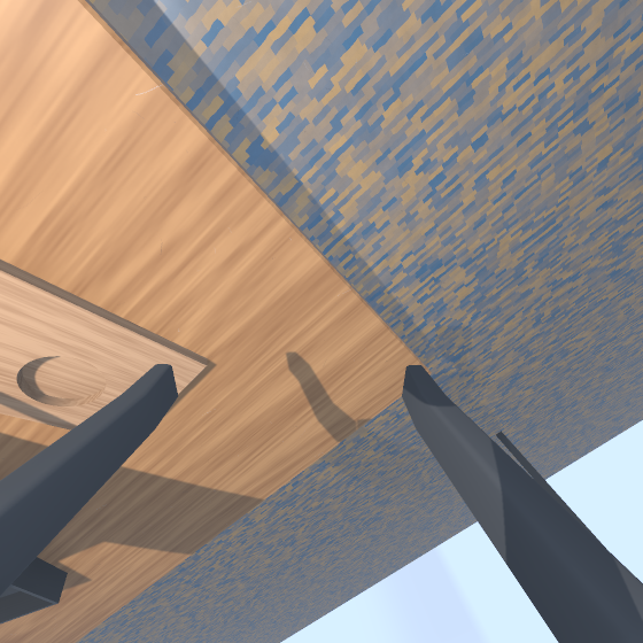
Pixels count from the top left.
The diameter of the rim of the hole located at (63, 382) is 4.5 cm.
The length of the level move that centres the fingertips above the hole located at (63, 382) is 14.2 cm.
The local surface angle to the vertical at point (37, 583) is 0°.
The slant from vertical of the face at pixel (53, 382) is 90°.
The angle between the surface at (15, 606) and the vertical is 0°.
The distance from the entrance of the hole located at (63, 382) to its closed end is 0.7 cm.
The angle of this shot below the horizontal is 50°.
